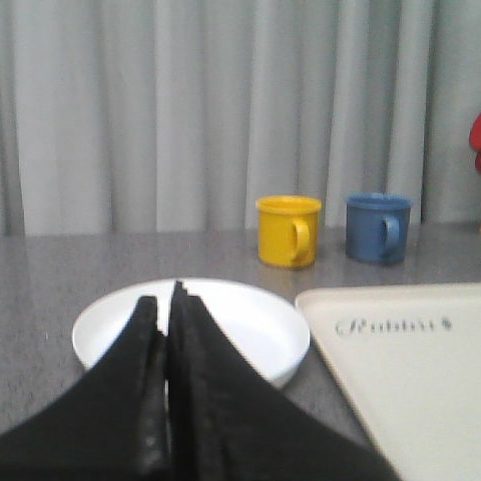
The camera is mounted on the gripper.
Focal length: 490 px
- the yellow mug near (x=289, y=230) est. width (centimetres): 6.7
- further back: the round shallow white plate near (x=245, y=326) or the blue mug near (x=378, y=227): blue mug
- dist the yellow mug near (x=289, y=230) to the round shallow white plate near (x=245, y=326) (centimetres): 16.6
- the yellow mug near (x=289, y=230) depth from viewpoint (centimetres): 55.5
